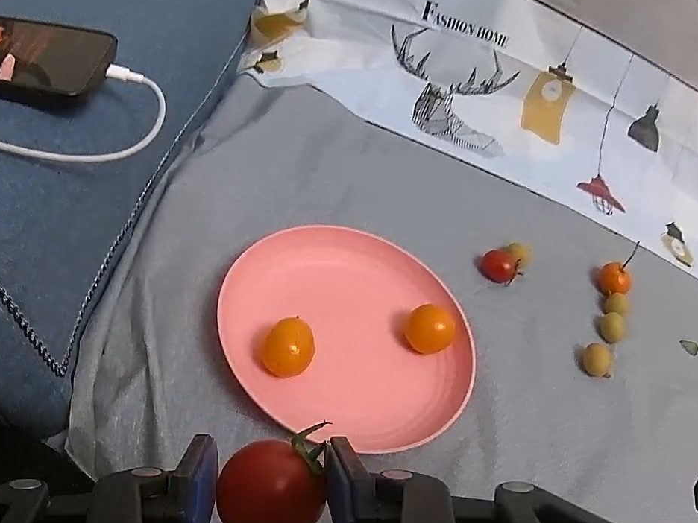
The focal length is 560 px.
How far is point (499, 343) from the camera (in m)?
0.45
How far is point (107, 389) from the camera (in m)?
0.34
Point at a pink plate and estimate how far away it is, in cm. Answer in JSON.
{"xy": [349, 398], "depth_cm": 38.6}
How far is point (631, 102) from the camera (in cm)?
63.3
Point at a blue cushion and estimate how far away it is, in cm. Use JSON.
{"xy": [28, 175], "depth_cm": 26.6}
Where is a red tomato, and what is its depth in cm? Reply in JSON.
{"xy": [271, 492], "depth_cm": 13.3}
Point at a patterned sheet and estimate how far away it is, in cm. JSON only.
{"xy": [550, 78], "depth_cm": 63.9}
